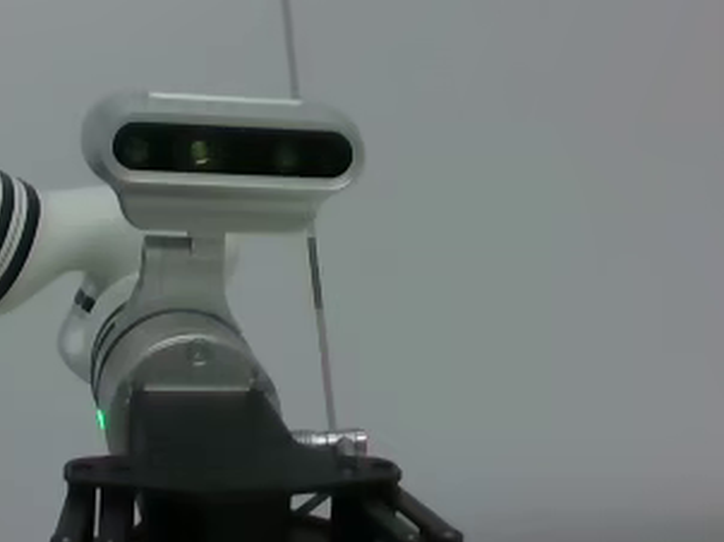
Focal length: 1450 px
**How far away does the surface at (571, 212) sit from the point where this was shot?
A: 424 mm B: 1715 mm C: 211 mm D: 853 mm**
D

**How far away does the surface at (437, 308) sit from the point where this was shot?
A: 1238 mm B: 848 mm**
B

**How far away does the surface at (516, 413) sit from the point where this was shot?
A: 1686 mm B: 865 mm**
B

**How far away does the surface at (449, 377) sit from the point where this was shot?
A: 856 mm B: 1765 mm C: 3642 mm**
A

